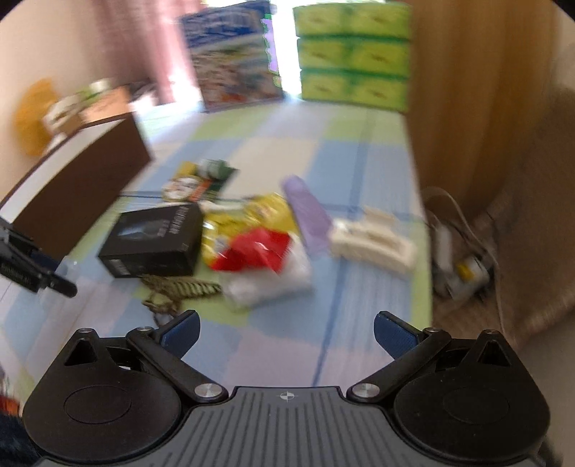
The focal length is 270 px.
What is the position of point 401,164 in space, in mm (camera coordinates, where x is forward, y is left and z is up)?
(374, -175, 127)

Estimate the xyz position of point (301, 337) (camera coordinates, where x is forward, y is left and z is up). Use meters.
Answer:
(0.227, -0.012, -0.081)

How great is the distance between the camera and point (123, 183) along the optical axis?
0.430 m

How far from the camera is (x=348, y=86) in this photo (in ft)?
1.664

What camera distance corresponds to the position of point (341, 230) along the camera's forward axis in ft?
0.886

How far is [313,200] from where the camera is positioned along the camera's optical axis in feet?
1.035

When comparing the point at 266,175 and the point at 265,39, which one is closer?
the point at 266,175

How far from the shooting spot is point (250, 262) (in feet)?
0.733

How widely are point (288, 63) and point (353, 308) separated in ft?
1.884

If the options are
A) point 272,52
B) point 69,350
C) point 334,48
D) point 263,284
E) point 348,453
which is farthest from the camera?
point 272,52

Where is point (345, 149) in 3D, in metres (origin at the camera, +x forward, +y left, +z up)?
(0.417, -0.094, 0.162)

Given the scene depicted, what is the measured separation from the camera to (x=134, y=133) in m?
0.422

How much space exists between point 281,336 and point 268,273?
59mm

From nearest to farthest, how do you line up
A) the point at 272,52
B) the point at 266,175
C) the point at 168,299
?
the point at 168,299, the point at 266,175, the point at 272,52

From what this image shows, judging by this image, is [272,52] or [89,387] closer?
[89,387]

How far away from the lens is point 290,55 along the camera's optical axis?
1.678 feet

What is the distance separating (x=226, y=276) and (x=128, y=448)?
0.217m

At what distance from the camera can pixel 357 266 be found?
10.64 inches

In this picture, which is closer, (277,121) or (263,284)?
(263,284)

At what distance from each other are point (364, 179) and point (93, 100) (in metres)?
1.678

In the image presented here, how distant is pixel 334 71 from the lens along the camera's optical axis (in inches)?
19.52

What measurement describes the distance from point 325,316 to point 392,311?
2.50 inches

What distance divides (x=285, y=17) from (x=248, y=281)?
58.2 centimetres
